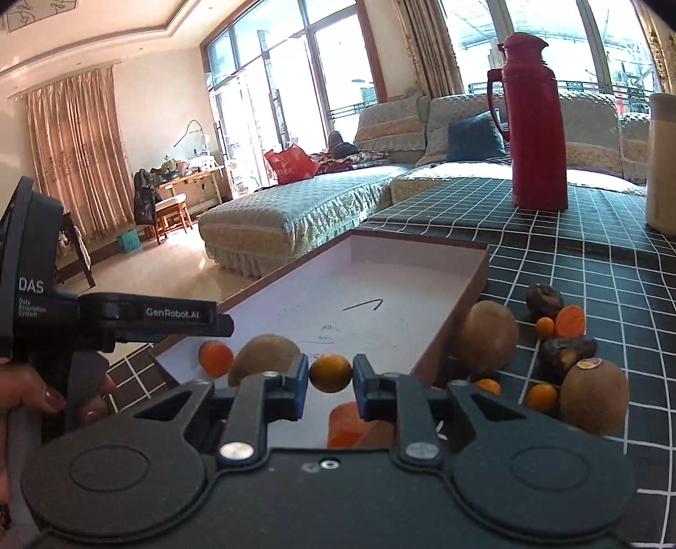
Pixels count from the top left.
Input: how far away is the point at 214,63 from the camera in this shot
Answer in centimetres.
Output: ~377.1 cm
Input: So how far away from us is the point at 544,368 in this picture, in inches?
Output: ~8.3 in
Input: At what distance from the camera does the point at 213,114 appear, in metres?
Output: ~3.659 m
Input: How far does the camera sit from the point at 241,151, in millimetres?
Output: ~3932 mm
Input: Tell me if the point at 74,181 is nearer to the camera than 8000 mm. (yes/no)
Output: yes
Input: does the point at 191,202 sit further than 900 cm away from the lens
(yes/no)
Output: no
